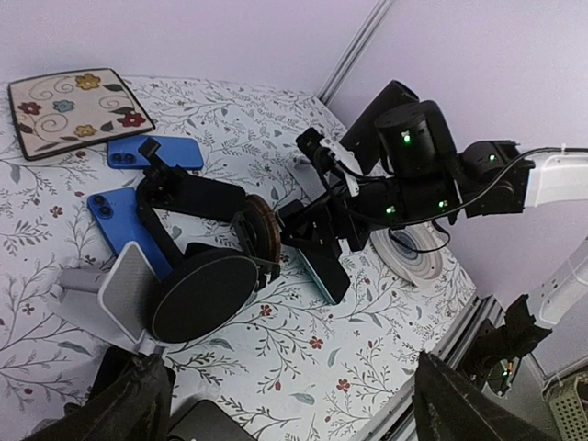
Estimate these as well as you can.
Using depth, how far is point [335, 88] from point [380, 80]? 15.3 centimetres
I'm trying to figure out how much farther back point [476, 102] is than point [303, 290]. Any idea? 21.0 centimetres
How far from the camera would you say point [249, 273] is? 28.4 centimetres
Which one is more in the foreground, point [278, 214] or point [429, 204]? point [429, 204]
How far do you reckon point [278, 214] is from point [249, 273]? 12.4 centimetres
